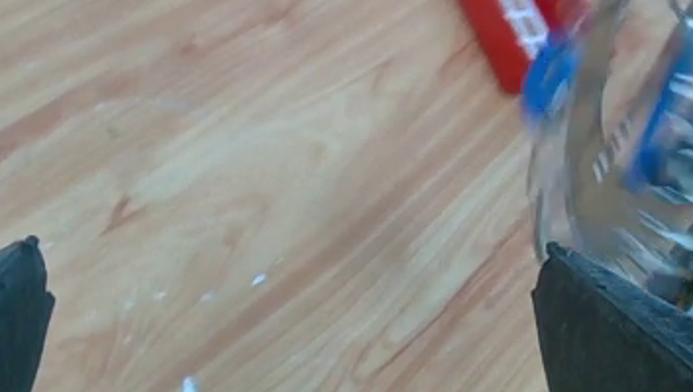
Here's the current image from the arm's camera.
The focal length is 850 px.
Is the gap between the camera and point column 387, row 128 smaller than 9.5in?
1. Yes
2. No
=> 2.
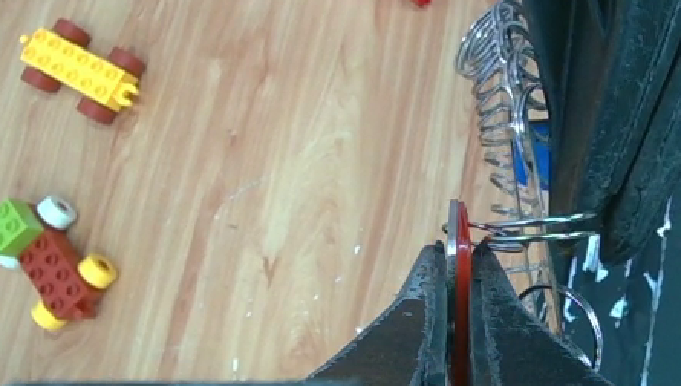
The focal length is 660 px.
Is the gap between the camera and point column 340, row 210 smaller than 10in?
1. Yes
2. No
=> 2.
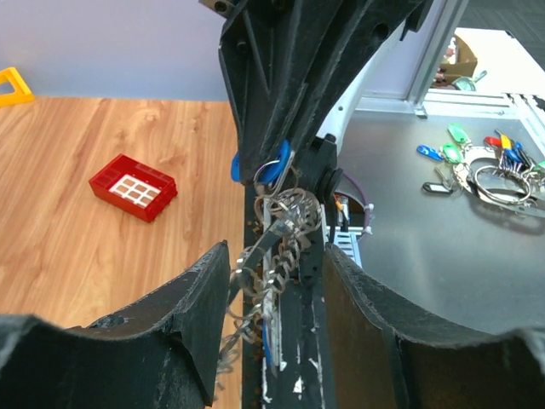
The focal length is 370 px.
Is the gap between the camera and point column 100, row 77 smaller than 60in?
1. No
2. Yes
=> 2.
